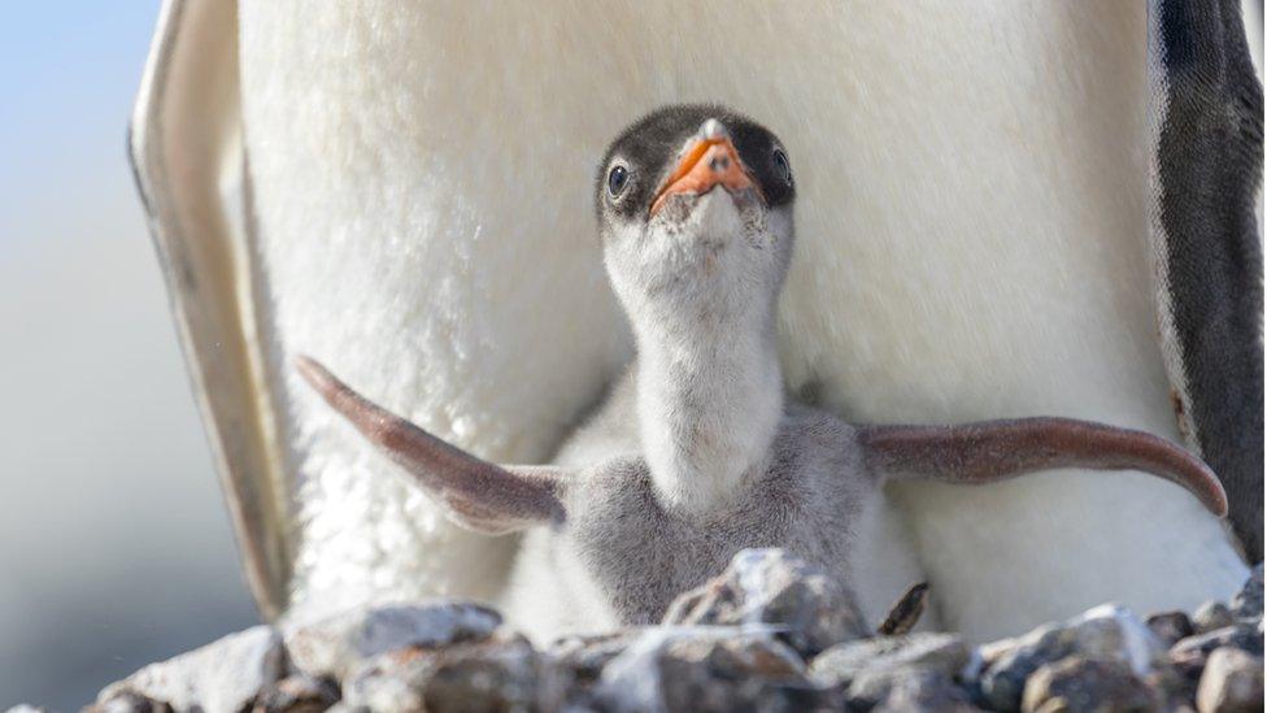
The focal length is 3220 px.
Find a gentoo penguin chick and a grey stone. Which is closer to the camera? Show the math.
Gentoo penguin chick: pixel (713, 405), depth ≈ 83.6 cm
Grey stone: pixel (384, 633), depth ≈ 67.7 cm
Depths: 67.7 < 83.6
Closer: grey stone
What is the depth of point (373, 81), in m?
0.95
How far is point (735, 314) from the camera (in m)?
0.83
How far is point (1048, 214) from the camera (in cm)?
91.4
